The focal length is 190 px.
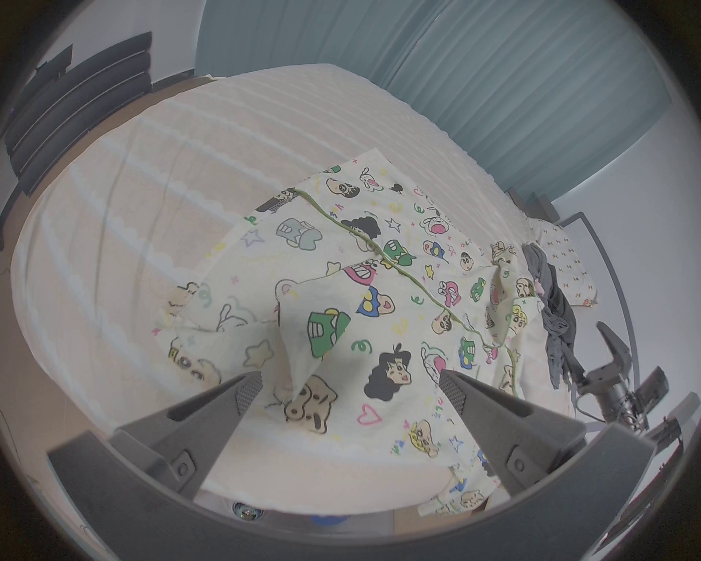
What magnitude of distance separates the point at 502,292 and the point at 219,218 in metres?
0.48

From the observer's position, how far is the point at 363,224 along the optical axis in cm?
24.0

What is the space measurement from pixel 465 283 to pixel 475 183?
59.9cm

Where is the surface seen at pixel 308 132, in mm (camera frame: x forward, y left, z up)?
(288, 75, 271)

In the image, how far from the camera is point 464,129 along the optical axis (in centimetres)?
96.3

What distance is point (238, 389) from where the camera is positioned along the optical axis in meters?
0.07

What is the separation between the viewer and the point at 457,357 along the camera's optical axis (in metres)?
0.23

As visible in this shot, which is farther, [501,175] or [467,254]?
[501,175]

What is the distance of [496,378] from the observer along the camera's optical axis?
239mm

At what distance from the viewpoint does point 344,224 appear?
8.94 inches

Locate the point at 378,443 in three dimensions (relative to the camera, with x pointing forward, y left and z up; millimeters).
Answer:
(144, -28, -156)

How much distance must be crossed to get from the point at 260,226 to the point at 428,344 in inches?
9.21

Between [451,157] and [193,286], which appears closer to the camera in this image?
[193,286]

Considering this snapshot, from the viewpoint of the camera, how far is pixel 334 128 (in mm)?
332

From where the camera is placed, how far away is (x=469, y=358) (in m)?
0.24

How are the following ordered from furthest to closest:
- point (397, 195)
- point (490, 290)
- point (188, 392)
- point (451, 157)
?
point (451, 157), point (490, 290), point (397, 195), point (188, 392)

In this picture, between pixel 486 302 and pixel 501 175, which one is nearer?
pixel 486 302

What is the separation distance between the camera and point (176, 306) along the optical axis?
11.9cm

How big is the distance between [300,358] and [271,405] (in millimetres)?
45

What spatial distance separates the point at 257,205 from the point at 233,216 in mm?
31

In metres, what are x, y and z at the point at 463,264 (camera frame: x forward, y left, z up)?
(0.332, -0.223, 0.031)

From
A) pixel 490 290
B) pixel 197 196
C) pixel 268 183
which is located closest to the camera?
pixel 197 196

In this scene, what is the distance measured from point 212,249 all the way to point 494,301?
1.554 ft
